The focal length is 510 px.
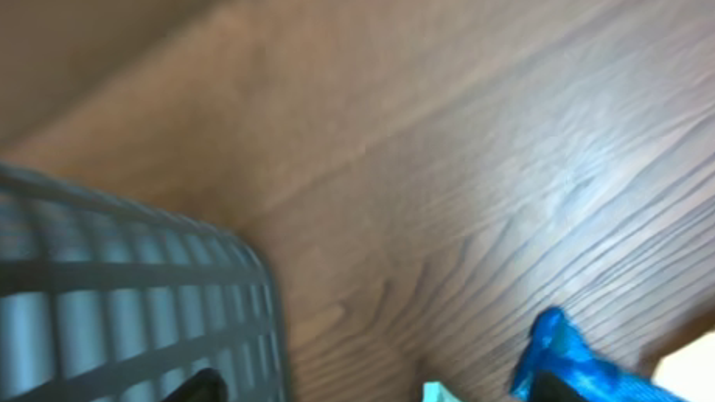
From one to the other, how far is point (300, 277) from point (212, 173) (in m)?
0.110

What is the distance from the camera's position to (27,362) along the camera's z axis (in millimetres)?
134

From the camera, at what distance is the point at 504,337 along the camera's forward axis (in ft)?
1.070

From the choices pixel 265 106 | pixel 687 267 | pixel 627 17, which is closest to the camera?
pixel 687 267

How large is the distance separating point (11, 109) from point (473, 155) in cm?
38.8

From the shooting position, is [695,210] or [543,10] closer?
[695,210]

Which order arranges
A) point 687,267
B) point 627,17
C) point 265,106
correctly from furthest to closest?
point 265,106, point 627,17, point 687,267

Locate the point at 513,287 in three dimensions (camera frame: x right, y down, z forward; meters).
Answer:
(0.103, 0.057, 0.328)

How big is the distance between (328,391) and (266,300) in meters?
0.080

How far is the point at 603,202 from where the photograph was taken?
1.040 ft

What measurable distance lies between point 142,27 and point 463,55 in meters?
0.257

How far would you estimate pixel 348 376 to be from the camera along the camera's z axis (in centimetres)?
35.3

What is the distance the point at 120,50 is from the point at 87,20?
40mm

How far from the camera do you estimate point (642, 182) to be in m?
0.312

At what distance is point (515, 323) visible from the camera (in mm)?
325

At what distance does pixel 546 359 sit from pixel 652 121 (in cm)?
16.3

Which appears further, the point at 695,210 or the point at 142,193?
the point at 142,193

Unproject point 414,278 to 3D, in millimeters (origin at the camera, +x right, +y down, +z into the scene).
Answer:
(39, 54, 347)

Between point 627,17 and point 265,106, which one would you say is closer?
point 627,17

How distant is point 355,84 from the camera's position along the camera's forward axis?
372 mm

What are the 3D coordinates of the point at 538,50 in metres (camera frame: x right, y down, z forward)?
(0.121, -0.101, 0.338)

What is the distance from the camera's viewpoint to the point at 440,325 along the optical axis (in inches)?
13.33

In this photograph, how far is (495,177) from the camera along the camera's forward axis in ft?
1.108
